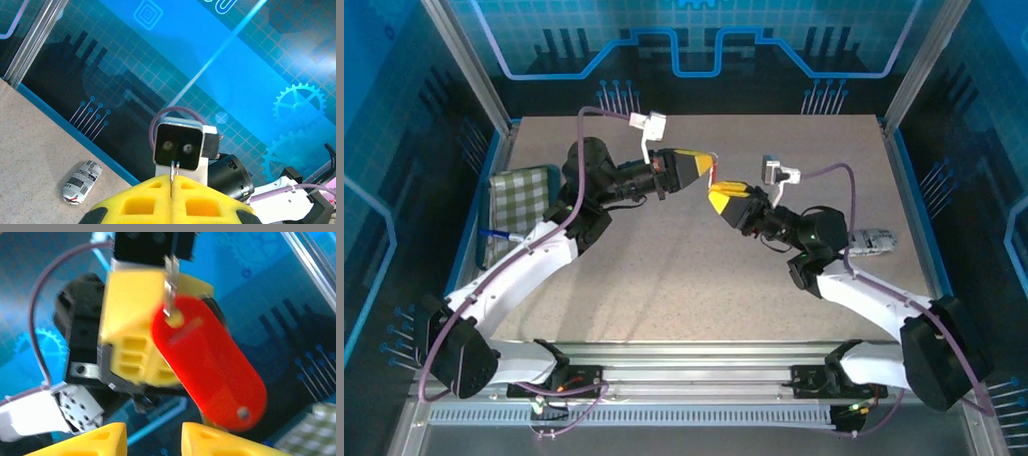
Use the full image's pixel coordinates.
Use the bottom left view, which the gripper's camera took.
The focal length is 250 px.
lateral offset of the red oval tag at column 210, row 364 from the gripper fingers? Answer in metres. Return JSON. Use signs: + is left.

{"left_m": -0.020}

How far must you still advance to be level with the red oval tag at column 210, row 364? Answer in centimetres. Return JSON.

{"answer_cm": 1.1}

